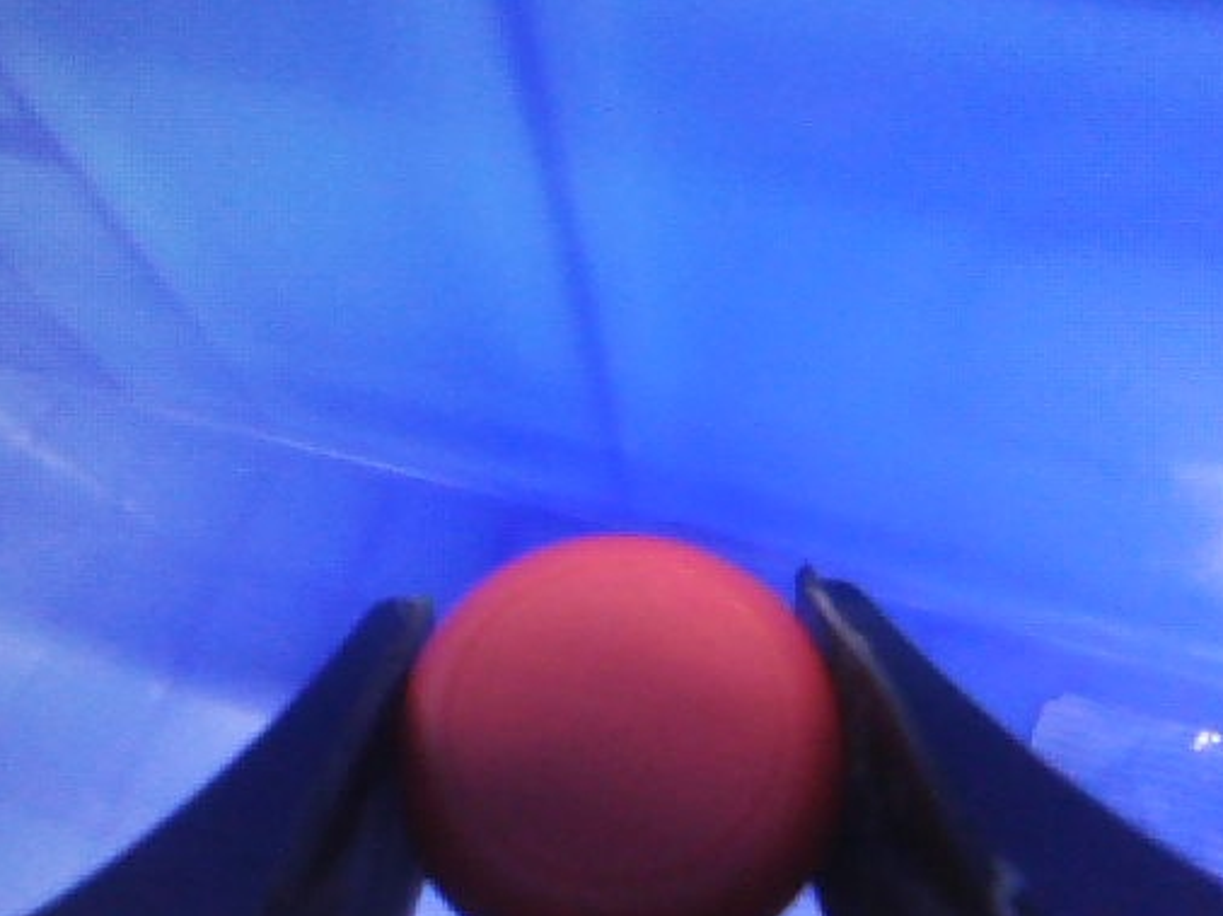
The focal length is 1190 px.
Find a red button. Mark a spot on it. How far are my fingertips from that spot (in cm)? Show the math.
Where the fingertips would meet: at (622, 683), depth ≈ 11.7 cm
Red button: at (624, 728), depth ≈ 9.8 cm
Forward = object depth - fingertip depth = 9.8 - 11.7 = -1.9 cm
Right of the fingertips ≈ 0.0 cm
Down from the fingertips ≈ -0.2 cm
Straight-line distance = √(forward² + right² + down²) = √((-1.9)² + 0.0² + (-0.2)²) = 1.9 cm
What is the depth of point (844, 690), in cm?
9.7
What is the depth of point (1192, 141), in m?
0.088
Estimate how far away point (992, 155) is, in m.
0.096
